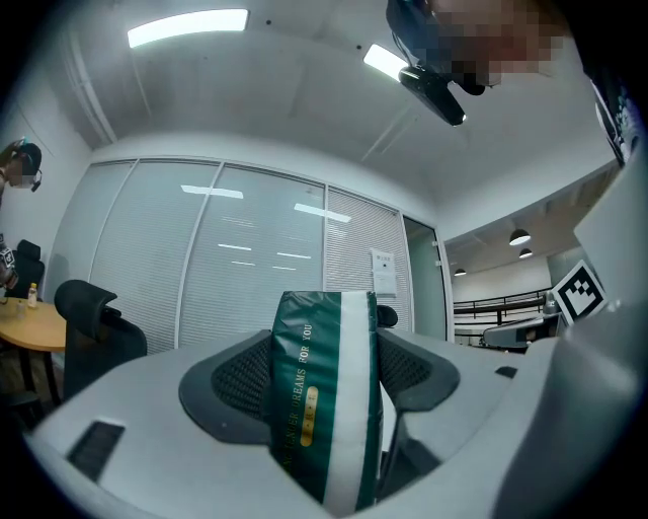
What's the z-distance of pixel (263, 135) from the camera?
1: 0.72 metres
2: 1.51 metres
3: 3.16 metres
2
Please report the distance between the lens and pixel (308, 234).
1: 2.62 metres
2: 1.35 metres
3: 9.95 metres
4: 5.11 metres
2
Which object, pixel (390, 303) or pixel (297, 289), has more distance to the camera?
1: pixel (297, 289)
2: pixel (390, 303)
2
